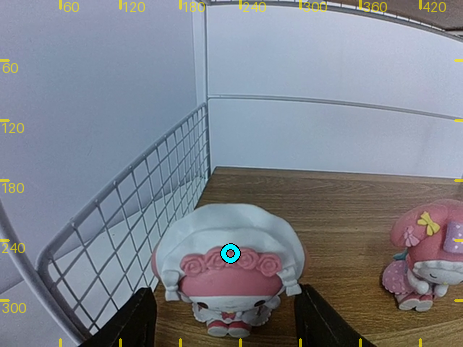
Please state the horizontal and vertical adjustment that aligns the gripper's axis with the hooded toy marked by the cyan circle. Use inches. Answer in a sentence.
For a straight-on approach to the hooded toy marked by the cyan circle, shift the end effector 0.1 in right and 1.4 in up.
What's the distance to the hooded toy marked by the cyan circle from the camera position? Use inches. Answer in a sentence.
The hooded toy marked by the cyan circle appears at a camera distance of 2.8 in.
